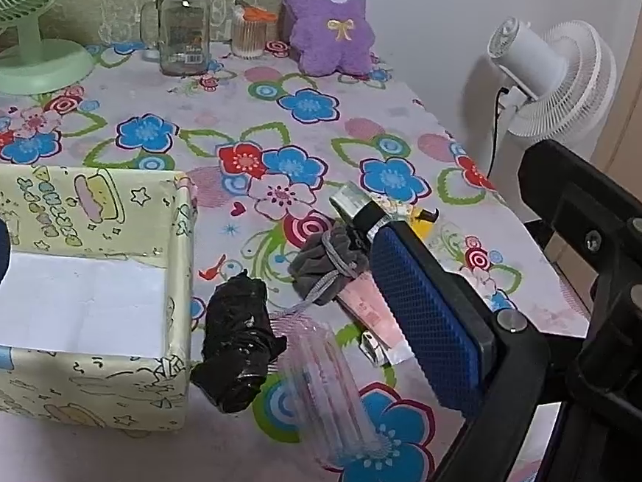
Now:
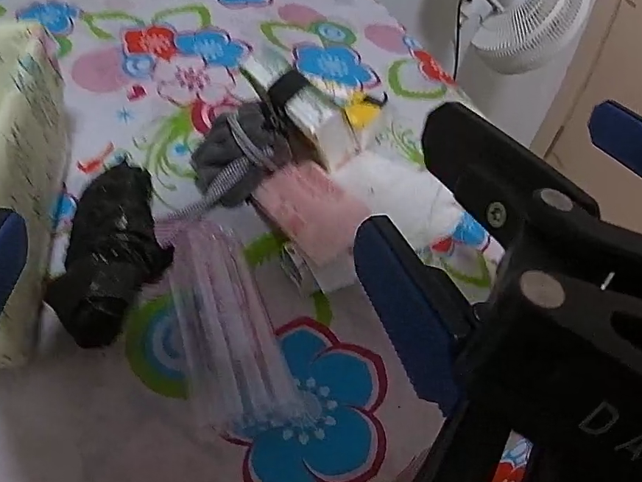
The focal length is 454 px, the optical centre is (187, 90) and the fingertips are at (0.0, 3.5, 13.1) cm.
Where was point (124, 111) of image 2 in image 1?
[230, 226]
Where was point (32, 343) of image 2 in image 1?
[185, 412]
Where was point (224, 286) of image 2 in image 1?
[325, 364]
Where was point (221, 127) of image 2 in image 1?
[316, 246]
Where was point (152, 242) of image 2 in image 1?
[271, 335]
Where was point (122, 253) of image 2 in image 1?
[256, 345]
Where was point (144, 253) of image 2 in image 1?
[268, 343]
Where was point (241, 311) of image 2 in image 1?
[338, 381]
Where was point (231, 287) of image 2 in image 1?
[330, 364]
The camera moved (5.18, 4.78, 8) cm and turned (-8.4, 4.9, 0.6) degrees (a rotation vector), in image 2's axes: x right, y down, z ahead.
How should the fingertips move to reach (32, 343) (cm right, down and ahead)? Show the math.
In image 1: (185, 412)
Lens distortion: too large to triangulate
Depth by eye: about 17.6 cm
Right of the camera: about -7.1 cm
Down from the camera: about 11.6 cm
Offset = (right, down, depth) - fingertips = (-7.1, 11.6, 17.6) - (0.0, 3.5, 13.1) = (-7.1, 8.1, 4.5) cm
Is that point where the fingertips would close? no
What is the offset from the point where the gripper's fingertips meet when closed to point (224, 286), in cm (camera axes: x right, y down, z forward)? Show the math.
In image 1: (325, 364)
Lens distortion: too large to triangulate
Depth by eye: about 19.7 cm
Right of the camera: about 1.7 cm
Down from the camera: about 9.1 cm
Offset = (right, down, depth) - fingertips = (1.7, 9.1, 19.7) - (0.0, 3.5, 13.1) = (1.7, 5.6, 6.6) cm
Is that point where the fingertips would close? no
